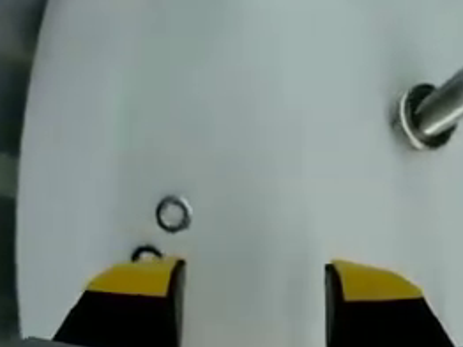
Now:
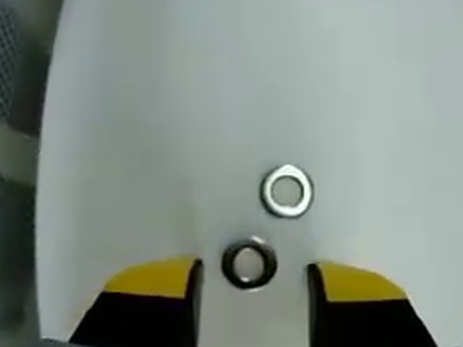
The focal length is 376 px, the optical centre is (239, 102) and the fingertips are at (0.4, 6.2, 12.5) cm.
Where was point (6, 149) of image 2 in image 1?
out of view
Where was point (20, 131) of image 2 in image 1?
[4, 155]
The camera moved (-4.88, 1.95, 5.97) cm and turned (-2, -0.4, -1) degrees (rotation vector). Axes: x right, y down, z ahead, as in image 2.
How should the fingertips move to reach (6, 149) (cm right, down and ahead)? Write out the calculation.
Same point in image 1: out of view, so can't triangulate
Depth ≈ 13.7 cm
Right of the camera ≈ -9.9 cm
Down from the camera ≈ 2.0 cm
Offset = (right, down, depth) − fingertips = (-9.9, 2.0, 13.7) − (0.4, 6.2, 12.5) = (-10.3, -4.2, 1.2) cm
Between the fingers? no
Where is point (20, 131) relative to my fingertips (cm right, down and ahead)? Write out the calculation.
Same point in image 1: (4, 155)
Lens distortion: too large to triangulate
Depth ≈ 14.4 cm
Right of the camera ≈ -9.6 cm
Down from the camera ≈ 1.3 cm
Offset = (right, down, depth) − fingertips = (-9.6, 1.3, 14.4) − (0.4, 6.2, 12.5) = (-10.0, -4.9, 1.9) cm
Between the fingers? no
